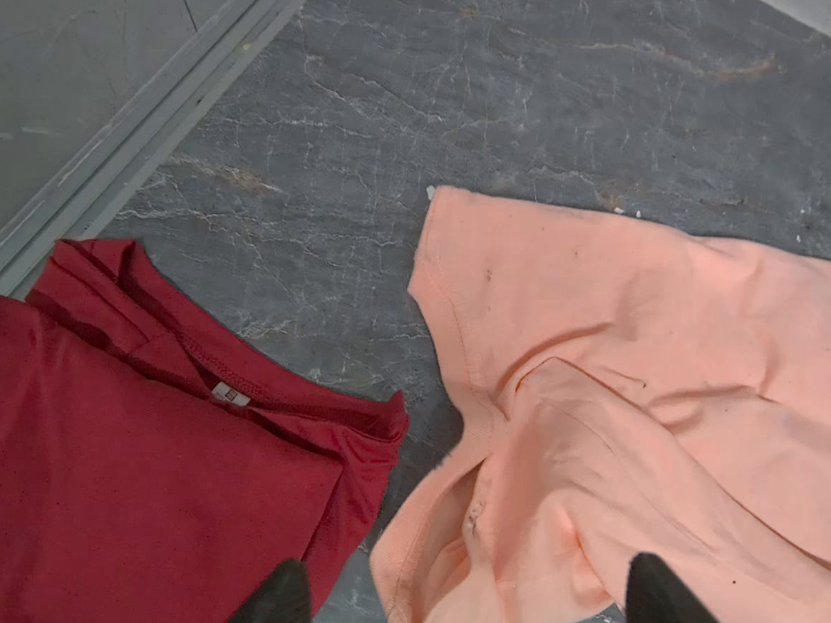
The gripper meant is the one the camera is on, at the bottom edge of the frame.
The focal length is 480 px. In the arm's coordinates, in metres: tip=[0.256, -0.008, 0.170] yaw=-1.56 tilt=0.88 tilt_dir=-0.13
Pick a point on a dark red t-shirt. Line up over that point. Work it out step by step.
Dark red t-shirt: pixel (68, 502)
Going straight down, the gripper lands at: (413, 561)
Error right in the image ≈ -0.145 m
Error up in the image ≈ 0.023 m
Image right, in the arm's axes = (cos(yaw), sin(yaw)) = (cos(-1.56), sin(-1.56)) = (0.011, -1.000)
Image up, in the arm's axes = (-sin(yaw), cos(yaw)) = (1.000, 0.011)
Move = error right × image right + error up × image up = -0.145 × (0.011, -1.000) + 0.023 × (1.000, 0.011) = (0.021, 0.145) m
Target = tip + move = (0.256, -0.008) + (0.021, 0.145) = (0.277, 0.137) m
Length of the move = √(0.021² + 0.145²) = 0.147 m
Lined up before moving (within 0.02 m)? 0.147 ≥ 0.02, so no
